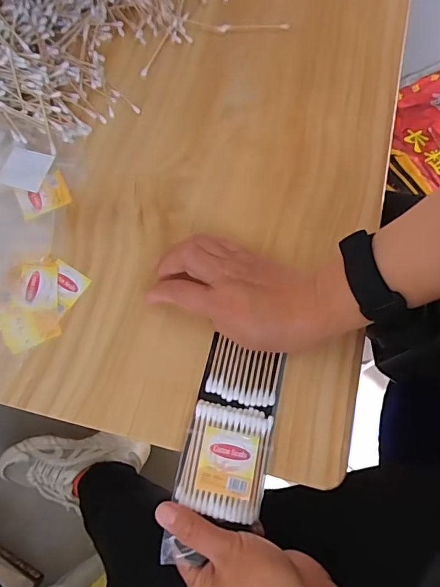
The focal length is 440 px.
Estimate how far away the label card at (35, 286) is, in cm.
38.1
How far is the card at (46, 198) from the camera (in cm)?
39.6
